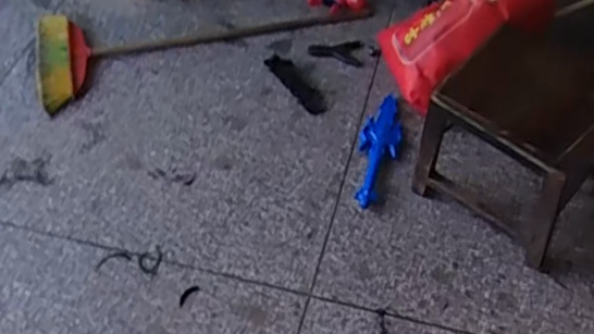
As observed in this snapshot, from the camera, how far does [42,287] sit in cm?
143.0

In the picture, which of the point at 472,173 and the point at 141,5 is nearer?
the point at 472,173

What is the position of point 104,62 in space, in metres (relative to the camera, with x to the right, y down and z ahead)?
(-0.498, -0.272, 1.814)

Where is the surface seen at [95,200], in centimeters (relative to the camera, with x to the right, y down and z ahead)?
(-44.5, 7.4, 155.2)

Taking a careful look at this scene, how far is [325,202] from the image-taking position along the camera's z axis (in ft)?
5.048

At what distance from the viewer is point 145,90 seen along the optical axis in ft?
5.834

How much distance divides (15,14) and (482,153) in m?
1.346

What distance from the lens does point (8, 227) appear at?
4.943 ft

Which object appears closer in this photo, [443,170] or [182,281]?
[182,281]

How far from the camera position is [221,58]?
1.839 meters

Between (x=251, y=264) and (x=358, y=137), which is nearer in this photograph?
(x=251, y=264)

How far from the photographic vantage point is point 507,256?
57.38 inches

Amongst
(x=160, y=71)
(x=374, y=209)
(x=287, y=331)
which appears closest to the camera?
(x=287, y=331)

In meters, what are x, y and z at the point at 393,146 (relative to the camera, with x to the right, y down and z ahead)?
(0.224, -0.048, 1.590)

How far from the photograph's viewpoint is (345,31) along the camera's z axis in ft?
6.098

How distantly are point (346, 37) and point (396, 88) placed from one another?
0.324m

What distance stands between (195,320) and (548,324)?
2.298 feet

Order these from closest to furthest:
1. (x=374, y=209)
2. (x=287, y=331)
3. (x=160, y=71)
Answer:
(x=287, y=331)
(x=374, y=209)
(x=160, y=71)

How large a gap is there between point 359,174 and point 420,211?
0.167 meters

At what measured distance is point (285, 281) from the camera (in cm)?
142.0

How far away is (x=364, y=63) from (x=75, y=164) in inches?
30.22

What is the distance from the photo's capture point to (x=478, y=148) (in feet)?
5.290

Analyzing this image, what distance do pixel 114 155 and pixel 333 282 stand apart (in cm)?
60.8
